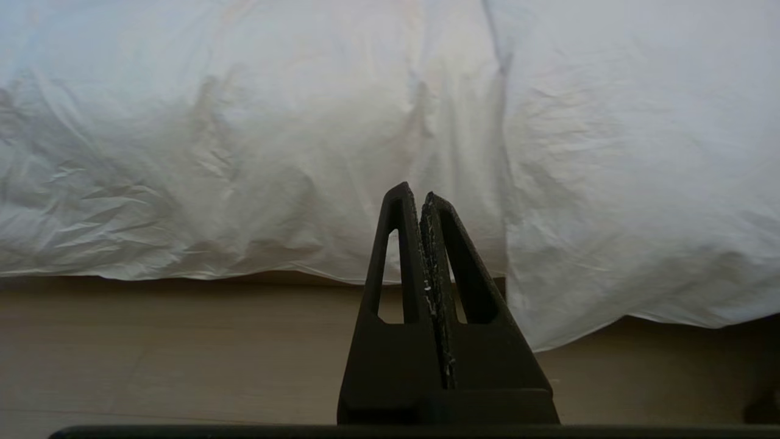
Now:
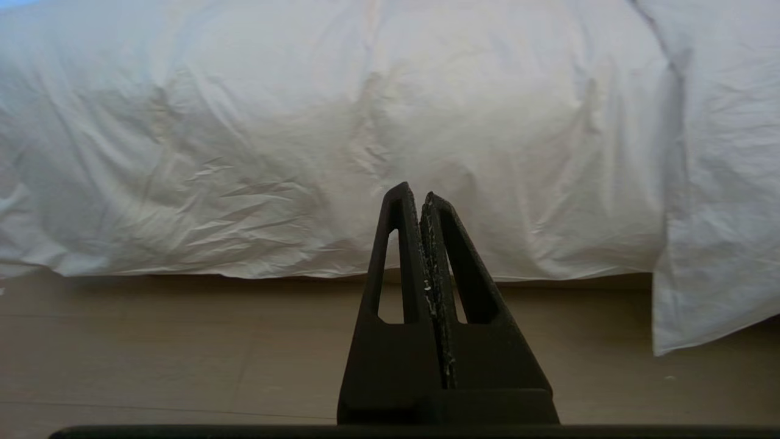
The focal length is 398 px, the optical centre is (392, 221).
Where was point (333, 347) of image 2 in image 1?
[226, 348]
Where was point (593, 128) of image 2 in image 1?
[427, 131]
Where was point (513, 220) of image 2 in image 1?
[361, 223]
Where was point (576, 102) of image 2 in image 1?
[408, 106]
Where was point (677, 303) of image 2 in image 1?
[525, 308]
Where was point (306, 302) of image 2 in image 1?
[209, 302]
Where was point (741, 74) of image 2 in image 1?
[555, 78]
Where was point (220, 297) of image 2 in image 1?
[126, 297]
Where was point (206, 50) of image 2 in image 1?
[54, 53]
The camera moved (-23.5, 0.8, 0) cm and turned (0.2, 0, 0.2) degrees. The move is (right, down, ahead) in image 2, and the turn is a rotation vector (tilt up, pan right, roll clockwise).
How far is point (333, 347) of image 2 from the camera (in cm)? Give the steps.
In image 1: (226, 348)
Lens distortion: small
Corrected for the turn = (226, 348) rotated by (-0.2, 0, -0.2) degrees = (226, 350)
Shift in x = 226 - 333 = -107 px
Pixels from centre = 226 - 392 = -166 px
Depth = (focal length * move right - pixels from centre * move ahead) / shift = (398 * (-23.5) - (-166) * 0) / (-107) = (-9353 - 0) / (-107) = -9353 / (-107) = 87.4 cm
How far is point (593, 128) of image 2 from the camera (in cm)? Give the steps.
In image 1: (427, 131)
Lens distortion: small
Corrected for the turn = (427, 131) rotated by (-0.2, 0, -0.2) degrees = (427, 132)
Shift in x = 427 - 593 = -166 px
Pixels from centre = 427 - 392 = 35 px
Depth = (focal length * move right - pixels from centre * move ahead) / shift = (398 * (-23.5) - 35 * 0) / (-166) = (-9353 - 0) / (-166) = -9353 / (-166) = 56.3 cm
